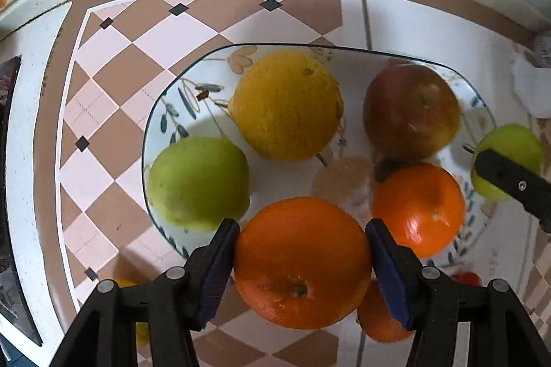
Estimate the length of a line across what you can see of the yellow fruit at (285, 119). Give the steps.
Physical size ≈ 5.9 cm
Opposite edges: (285, 49), (285, 161)
Size in pixels = 161 − 49 = 112 px
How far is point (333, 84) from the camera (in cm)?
12.6
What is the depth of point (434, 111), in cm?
12.8
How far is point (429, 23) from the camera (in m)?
0.206
